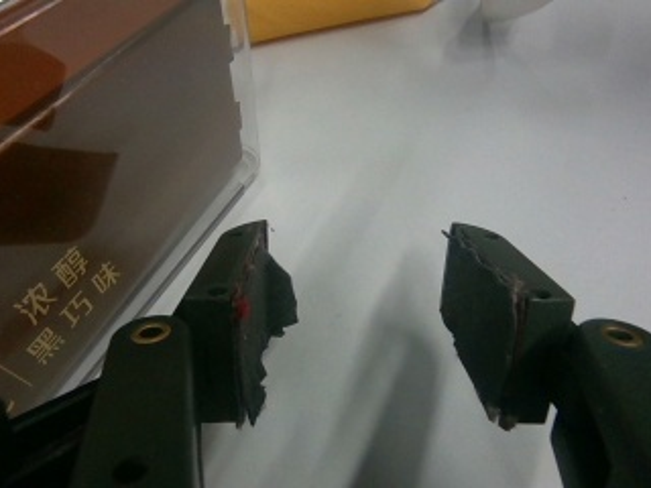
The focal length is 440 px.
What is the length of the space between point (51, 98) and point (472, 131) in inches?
5.38

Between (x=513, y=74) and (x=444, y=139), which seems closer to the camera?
(x=444, y=139)

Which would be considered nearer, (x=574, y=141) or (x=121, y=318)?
(x=121, y=318)

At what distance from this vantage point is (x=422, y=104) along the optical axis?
0.170m

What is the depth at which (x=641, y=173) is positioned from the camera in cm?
15.5

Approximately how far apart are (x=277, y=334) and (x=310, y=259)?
2.7cm

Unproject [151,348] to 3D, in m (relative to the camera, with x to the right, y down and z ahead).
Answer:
(-0.025, 0.015, 0.063)

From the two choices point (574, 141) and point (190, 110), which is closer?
point (190, 110)

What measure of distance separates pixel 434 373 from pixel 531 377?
1.70 inches

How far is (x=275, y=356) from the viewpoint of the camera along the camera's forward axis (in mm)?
113

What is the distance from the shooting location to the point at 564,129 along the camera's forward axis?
6.54 inches

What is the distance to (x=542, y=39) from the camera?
199mm

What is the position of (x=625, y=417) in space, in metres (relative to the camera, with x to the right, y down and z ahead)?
(0.034, 0.020, 0.051)

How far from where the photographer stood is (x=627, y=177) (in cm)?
15.3

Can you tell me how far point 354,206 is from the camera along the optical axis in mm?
142

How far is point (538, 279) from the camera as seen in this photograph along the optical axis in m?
0.073

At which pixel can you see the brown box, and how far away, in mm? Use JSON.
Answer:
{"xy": [39, 204], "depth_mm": 75}

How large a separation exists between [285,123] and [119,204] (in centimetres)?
8.2
